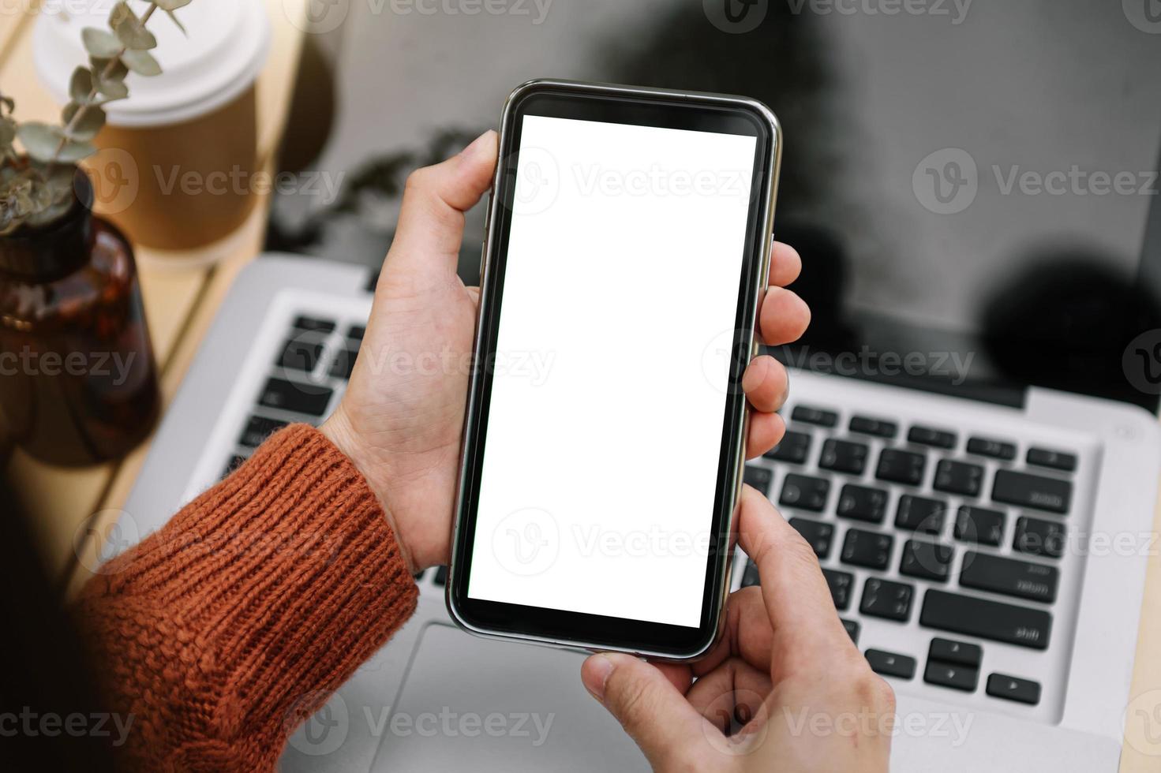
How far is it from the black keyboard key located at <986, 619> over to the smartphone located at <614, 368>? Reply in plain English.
In the real scene, the black keyboard key located at <986, 619> and the smartphone located at <614, 368> are separated by 13.6 cm, point to point.
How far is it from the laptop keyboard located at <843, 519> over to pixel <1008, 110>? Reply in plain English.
In the real scene, the laptop keyboard located at <843, 519> and pixel <1008, 110> are separated by 14.0 cm, point to point.
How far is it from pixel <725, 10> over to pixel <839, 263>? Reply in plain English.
In the real scene, pixel <725, 10> and pixel <839, 263> are separated by 9.1 cm, point to point.
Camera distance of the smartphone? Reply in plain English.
In camera coordinates, the smartphone has a depth of 41.7 cm.
